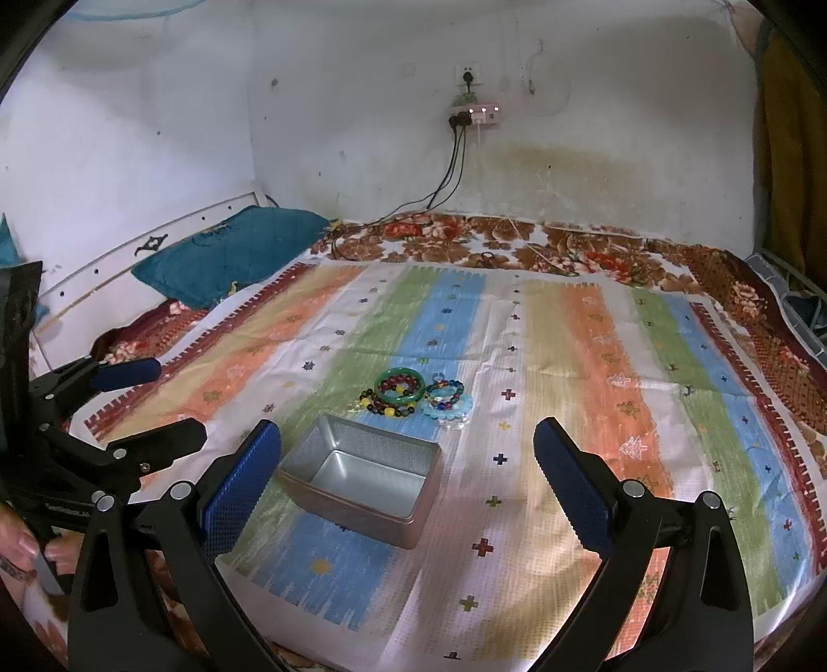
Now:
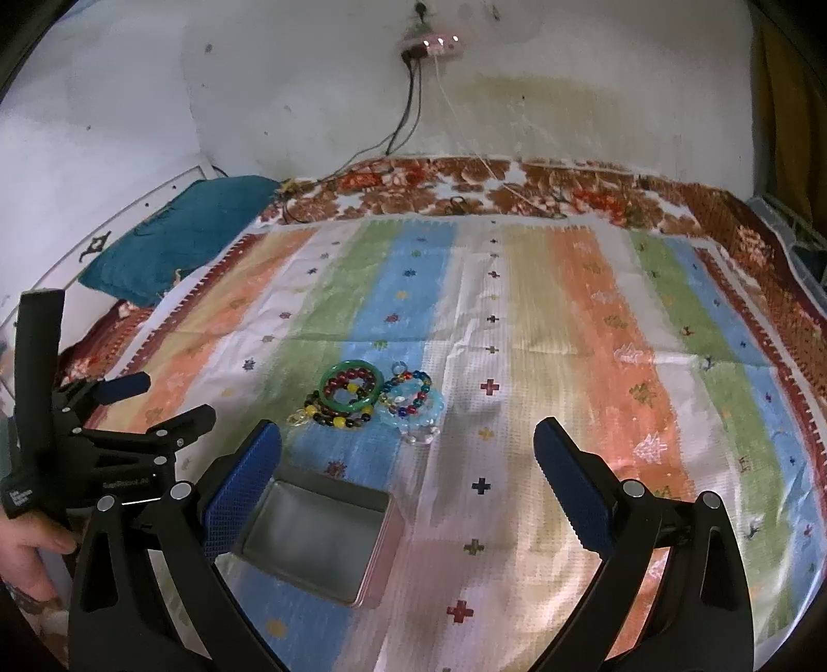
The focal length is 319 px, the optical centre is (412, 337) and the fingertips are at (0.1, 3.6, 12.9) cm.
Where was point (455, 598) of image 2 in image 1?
[479, 537]
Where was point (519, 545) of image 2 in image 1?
[528, 502]
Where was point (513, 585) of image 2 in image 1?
[524, 531]
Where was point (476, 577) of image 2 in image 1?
[496, 522]
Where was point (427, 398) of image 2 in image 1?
[460, 399]
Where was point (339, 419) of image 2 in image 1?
[389, 409]
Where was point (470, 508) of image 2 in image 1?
[491, 475]
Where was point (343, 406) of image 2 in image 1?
[394, 400]
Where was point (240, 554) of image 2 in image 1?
[298, 503]
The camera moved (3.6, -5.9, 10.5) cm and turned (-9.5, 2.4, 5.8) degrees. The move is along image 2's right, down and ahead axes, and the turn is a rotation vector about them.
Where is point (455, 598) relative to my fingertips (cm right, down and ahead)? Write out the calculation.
In image 1: (479, 537)
Lens distortion: too large to triangulate
Depth by eye ≈ 18.2 cm
Right of the camera ≈ 3.3 cm
Down from the camera ≈ 20.1 cm
Offset = (right, down, depth) − fingertips = (3.3, 20.1, 18.2) − (0.1, 3.6, 12.9) = (3.2, 16.5, 5.3) cm
Between the fingers? no
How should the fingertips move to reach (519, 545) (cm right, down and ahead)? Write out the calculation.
In image 1: (528, 502)
Lens distortion: too large to triangulate
Depth by eye ≈ 21.0 cm
Right of the camera ≈ 8.7 cm
Down from the camera ≈ 17.0 cm
Offset = (right, down, depth) − fingertips = (8.7, 17.0, 21.0) − (0.1, 3.6, 12.9) = (8.6, 13.4, 8.1) cm
Between the fingers? no
